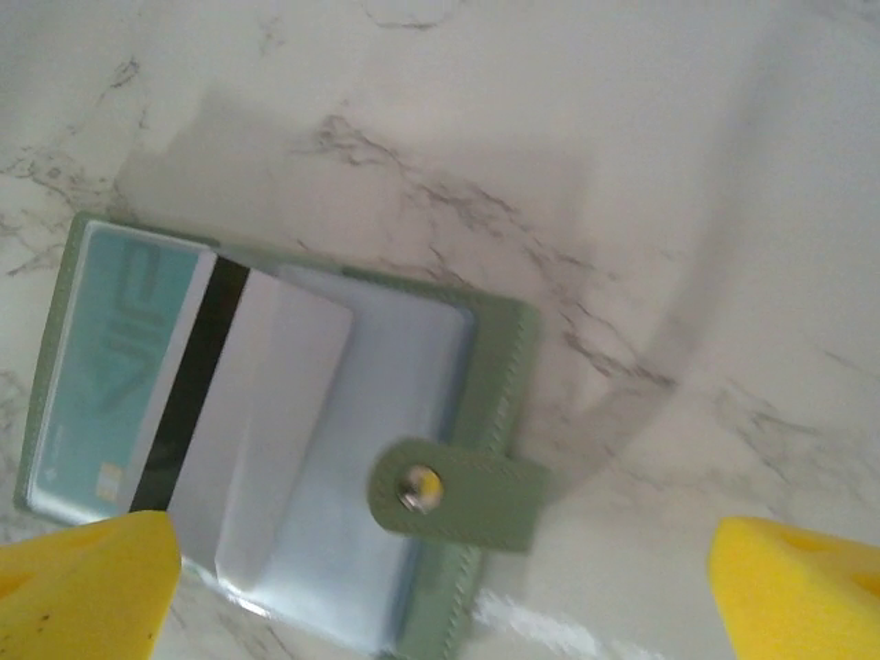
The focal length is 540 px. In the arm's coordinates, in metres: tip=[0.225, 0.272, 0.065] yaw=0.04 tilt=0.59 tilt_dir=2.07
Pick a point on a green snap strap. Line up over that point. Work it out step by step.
Green snap strap: pixel (435, 491)
Where the gripper would land: (483, 503)
Offset right in the picture: about -0.010 m
Offset up in the picture: about 0.003 m
Picture right, in the arm's axes = (cos(yaw), sin(yaw)) = (cos(0.04), sin(0.04)) = (0.999, 0.040)
Picture up, in the arm's axes = (-sin(yaw), cos(yaw)) = (-0.040, 0.999)
Move = offset right * picture right + offset up * picture up = -0.010 * (0.999, 0.040) + 0.003 * (-0.040, 0.999) = (-0.010, 0.003) m
New position = tip + move = (0.225, 0.272) + (-0.010, 0.003) = (0.215, 0.275) m
Length of the move = sqrt((-0.010)^2 + 0.003^2) = 0.010 m
Already lined up (within 0.02 m)? 0.010 < 0.02, so yes
